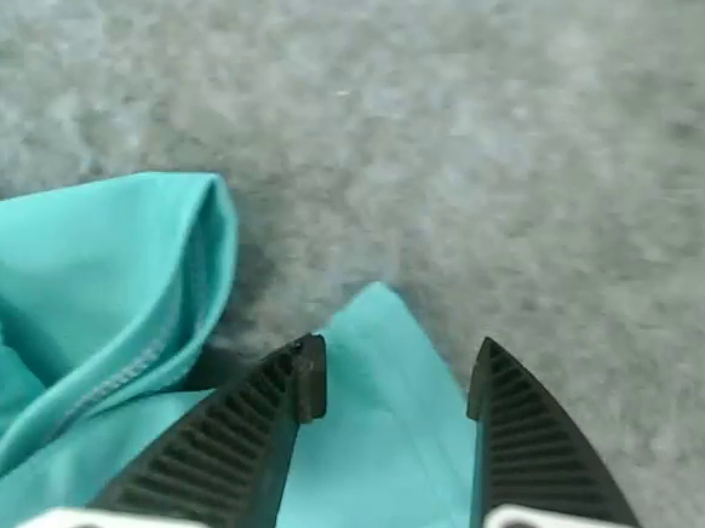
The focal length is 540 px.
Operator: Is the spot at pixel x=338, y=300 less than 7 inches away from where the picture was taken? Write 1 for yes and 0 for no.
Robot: 1
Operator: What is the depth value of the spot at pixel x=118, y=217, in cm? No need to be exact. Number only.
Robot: 11
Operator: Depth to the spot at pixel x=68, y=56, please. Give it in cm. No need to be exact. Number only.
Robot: 11
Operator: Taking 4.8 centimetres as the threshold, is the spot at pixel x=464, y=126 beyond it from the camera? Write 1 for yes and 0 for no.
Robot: 1
